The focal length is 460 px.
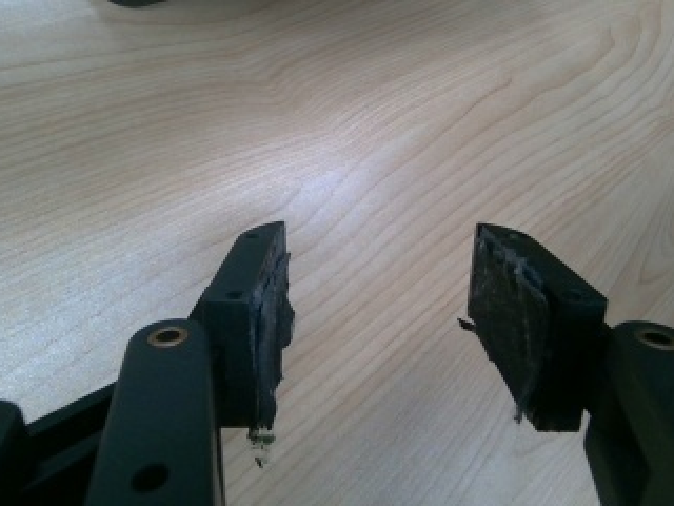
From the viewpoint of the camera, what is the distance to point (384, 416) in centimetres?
15.6

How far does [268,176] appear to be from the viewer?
0.17 meters

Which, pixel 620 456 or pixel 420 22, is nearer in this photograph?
pixel 620 456

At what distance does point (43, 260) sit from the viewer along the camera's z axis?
13.3 cm

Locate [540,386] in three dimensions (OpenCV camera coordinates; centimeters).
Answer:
(3.5, 2.3, 7.9)

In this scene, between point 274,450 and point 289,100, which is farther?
point 289,100

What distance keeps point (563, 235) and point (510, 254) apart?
0.514 ft

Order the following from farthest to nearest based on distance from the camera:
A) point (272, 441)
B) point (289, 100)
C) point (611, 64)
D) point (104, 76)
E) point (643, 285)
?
1. point (611, 64)
2. point (643, 285)
3. point (289, 100)
4. point (104, 76)
5. point (272, 441)

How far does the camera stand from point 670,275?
0.817 feet

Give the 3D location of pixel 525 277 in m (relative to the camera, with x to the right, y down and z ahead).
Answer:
(0.035, 0.004, 0.084)

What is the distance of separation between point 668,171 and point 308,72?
24.1 cm

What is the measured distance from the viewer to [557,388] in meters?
0.08

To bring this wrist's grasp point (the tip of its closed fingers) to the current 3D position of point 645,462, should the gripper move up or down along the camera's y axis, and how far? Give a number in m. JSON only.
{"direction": "down", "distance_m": 0.023}

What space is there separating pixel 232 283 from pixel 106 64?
0.13 meters

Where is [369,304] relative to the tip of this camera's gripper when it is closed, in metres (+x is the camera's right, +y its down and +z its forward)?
(0.002, 0.013, 0.057)

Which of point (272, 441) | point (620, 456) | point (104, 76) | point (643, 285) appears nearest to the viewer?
point (620, 456)

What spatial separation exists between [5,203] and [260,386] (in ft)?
0.36

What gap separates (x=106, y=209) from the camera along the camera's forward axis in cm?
14.5

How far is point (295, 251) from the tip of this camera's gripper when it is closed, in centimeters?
5.9

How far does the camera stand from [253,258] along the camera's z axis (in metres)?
0.09

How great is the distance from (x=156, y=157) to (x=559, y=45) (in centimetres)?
26.6

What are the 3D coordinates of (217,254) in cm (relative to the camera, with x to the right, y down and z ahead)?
(-4.0, 0.0, 15.4)

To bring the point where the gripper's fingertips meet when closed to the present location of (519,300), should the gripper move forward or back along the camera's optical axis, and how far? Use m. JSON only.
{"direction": "back", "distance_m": 0.026}

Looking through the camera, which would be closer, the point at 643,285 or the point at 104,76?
the point at 104,76

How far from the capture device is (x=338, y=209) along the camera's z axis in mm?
180

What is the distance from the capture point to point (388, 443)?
0.503ft

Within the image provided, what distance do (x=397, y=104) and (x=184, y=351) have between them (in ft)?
0.58
